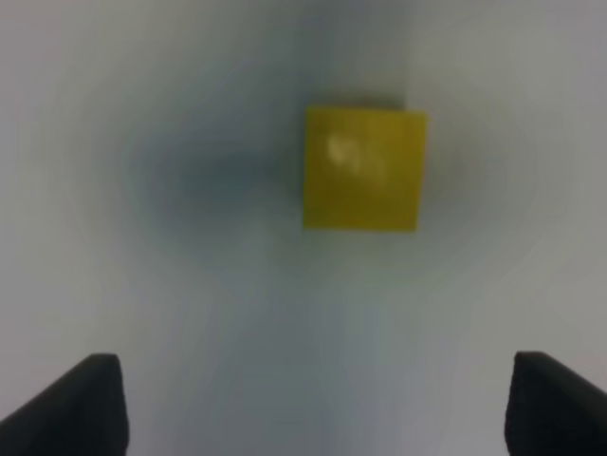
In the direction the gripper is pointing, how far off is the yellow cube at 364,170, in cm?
Something like 8.7 cm.

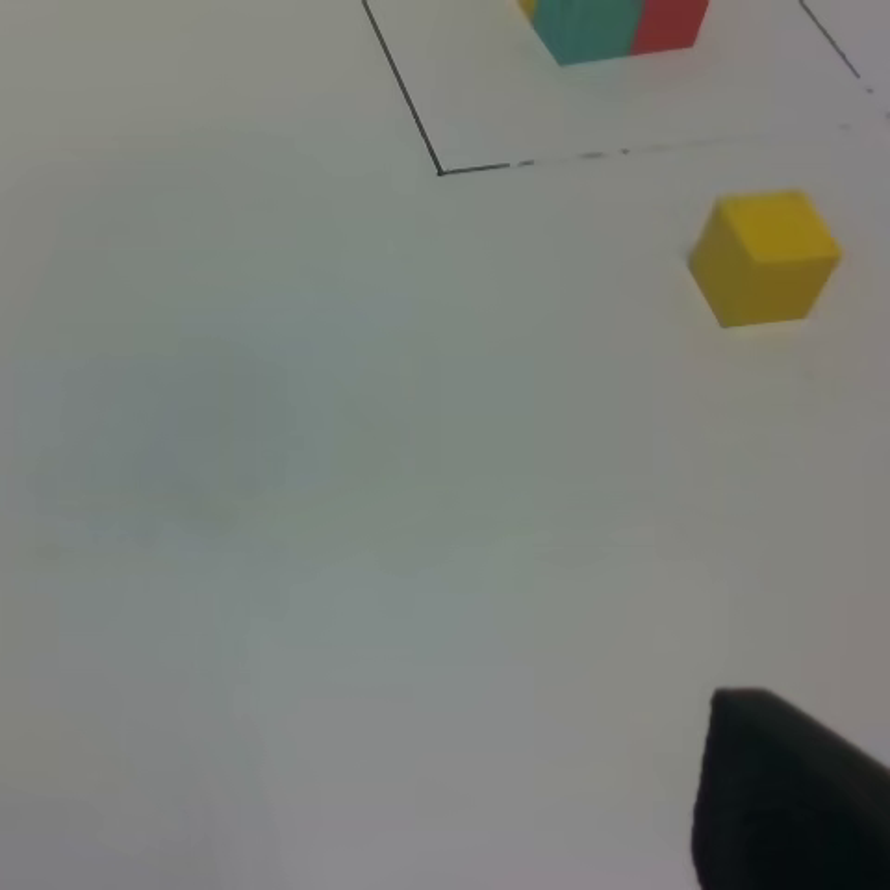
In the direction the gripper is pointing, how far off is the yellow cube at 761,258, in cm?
Something like 34.9 cm.

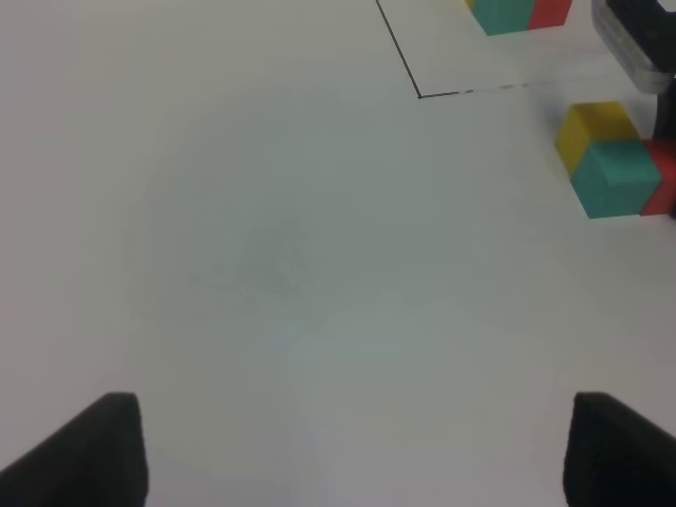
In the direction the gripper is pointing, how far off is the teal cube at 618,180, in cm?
Something like 32.4 cm.

